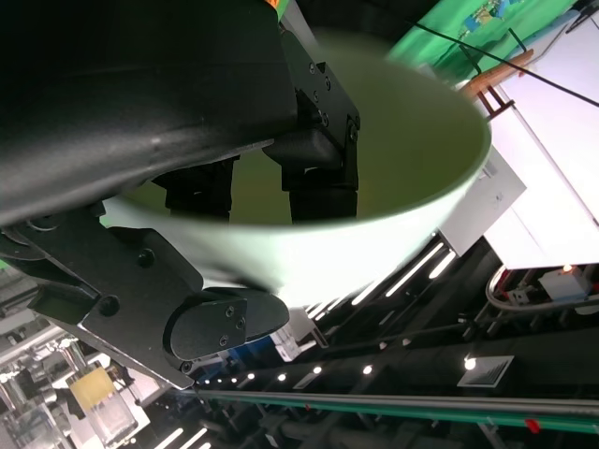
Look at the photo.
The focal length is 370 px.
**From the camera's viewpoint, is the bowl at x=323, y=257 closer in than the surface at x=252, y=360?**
yes

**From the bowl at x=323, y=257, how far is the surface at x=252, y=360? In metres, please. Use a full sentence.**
In the real scene, the bowl at x=323, y=257 and the surface at x=252, y=360 are separated by 7.884 metres, point to point.

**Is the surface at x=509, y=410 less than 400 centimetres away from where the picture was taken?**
yes

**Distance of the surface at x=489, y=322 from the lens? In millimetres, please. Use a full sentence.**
Seen from the camera, the surface at x=489, y=322 lies at a depth of 4690 millimetres.

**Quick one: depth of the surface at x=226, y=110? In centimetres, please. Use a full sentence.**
The distance between the lens and the surface at x=226, y=110 is 6.9 centimetres.

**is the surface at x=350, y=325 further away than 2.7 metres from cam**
yes

